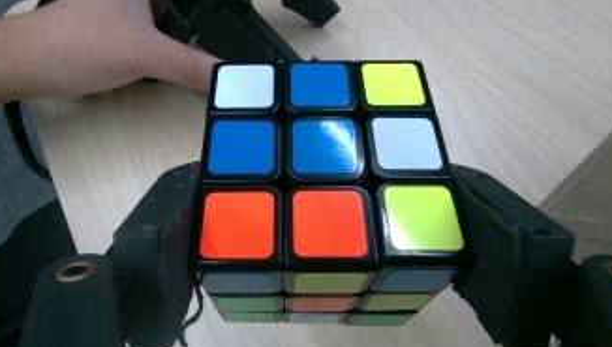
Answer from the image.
How far back from the scrambled puzzle cube @ 329,171 is the surface at 104,239 along the optical axis?
1. 39.3 centimetres
2. 62.7 centimetres
3. 24.7 centimetres
4. 15.5 centimetres
Answer: 4
How far back from the surface at 393,77 is the surface at 494,62 along the optical axis?
1. 20.2 centimetres
2. 64.6 centimetres
3. 36.1 centimetres
4. 115.7 centimetres
Answer: 1
How far back from the surface at 233,2 is the surface at 8,175 along the optical axis?
1. 102.4 centimetres
2. 51.3 centimetres
3. 72.5 centimetres
Answer: 3
How far back from the surface at 166,66 is the surface at 0,119 along the optical axis?
1. 78.9 centimetres
2. 48.8 centimetres
Answer: 1
I need the actual distance from the scrambled puzzle cube @ 329,171 to the surface at 494,62, not the on-screen one.
1. 50.4 centimetres
2. 26.9 centimetres
Answer: 2
